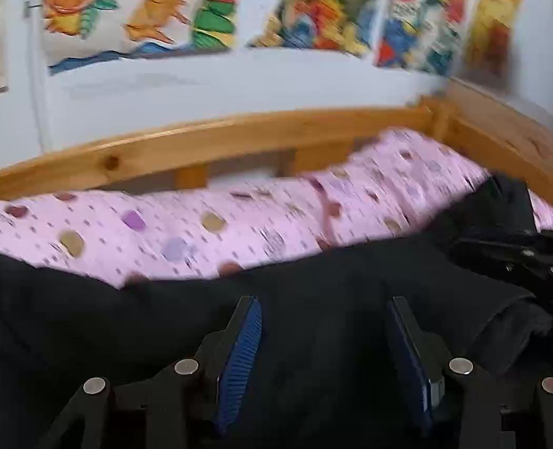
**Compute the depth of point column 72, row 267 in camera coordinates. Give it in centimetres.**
Somewhere near 17.5 cm.

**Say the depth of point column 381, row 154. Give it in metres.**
0.392 m.

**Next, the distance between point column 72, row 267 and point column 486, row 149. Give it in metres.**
~0.676 m

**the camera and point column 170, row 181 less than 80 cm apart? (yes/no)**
yes

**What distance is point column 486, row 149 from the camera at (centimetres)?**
The depth is 53.4 cm.

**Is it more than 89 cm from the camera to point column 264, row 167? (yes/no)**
no

